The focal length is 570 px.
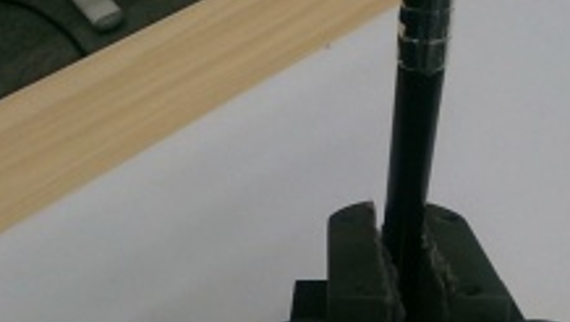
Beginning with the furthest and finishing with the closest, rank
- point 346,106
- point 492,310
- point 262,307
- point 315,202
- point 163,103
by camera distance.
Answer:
point 163,103 > point 346,106 > point 315,202 > point 262,307 > point 492,310

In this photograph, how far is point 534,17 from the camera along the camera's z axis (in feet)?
1.080

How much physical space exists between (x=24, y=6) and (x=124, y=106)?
48.76 inches

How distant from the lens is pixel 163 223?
0.262 m

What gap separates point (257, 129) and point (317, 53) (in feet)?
0.199

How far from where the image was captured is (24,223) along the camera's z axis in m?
0.265

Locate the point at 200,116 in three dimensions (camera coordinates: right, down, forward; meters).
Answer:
(-0.042, -0.022, 0.297)

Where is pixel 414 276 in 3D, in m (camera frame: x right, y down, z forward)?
(0.022, 0.020, 0.094)

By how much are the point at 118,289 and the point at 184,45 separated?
167 millimetres

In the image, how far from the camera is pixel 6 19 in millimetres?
1395

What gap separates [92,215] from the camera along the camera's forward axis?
266 millimetres

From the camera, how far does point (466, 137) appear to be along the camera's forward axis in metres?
0.282

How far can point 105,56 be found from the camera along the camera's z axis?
0.354 metres

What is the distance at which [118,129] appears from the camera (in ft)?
1.057

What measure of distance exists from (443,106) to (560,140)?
62 mm

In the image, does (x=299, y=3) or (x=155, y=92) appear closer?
(x=155, y=92)

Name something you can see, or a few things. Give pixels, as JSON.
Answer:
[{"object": "black pen", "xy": [414, 124]}]

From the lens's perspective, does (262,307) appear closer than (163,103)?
Yes
